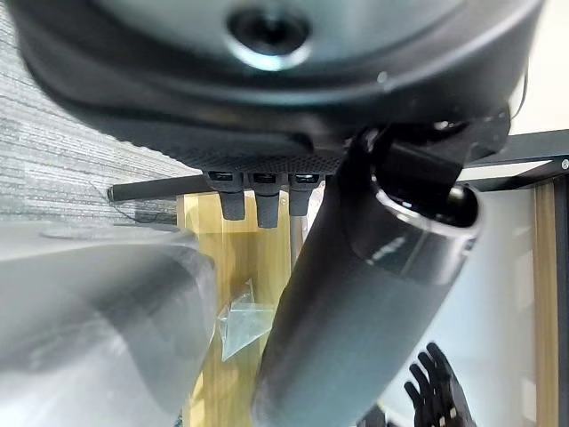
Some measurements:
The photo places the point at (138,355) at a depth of 6.8 cm.
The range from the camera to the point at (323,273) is 6.8 cm.
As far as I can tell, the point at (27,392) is 4.3 cm from the camera.
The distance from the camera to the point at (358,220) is 5.8 cm.
